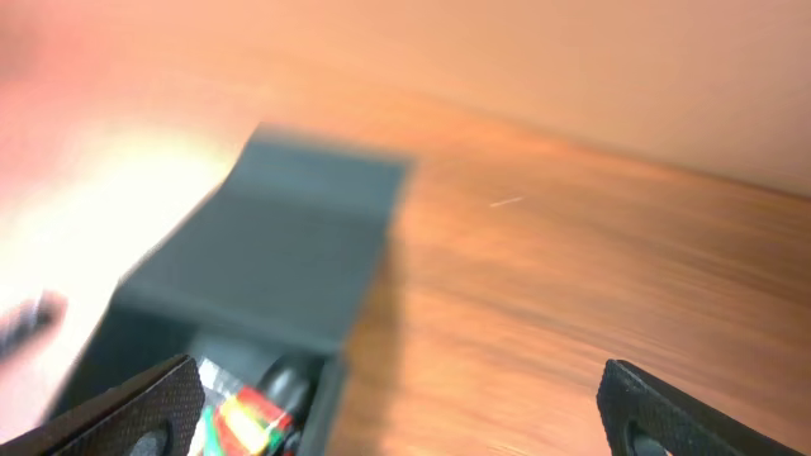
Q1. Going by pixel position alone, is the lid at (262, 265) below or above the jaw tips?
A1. In the image, the lid at (262, 265) is above the jaw tips.

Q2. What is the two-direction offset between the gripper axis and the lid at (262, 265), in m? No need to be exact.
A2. The in-plane displacement from the gripper axis to the lid at (262, 265) amounts to 0.13 meters to the left and 0.12 meters down.

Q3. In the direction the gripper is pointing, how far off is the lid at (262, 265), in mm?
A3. In the gripper's forward direction, the gap from the tips to the lid at (262, 265) measures 252 millimeters.

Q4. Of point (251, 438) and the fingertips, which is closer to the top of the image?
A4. The fingertips are nearer the top of the image than point (251, 438).

